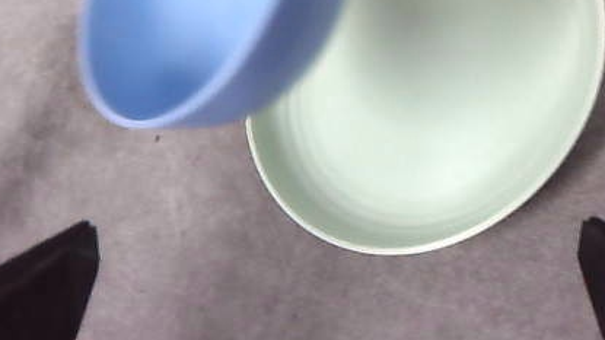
**The green plate at 448,92 would linger in the frame longest under a pan in which direction, right or left?
A. right B. left**
A

**In photo terms, if a rope tied to the green plate at 448,92 is pulled leftwards, does the green plate at 448,92 move toward the centre or away from the centre?
A. away from the centre B. toward the centre**
B

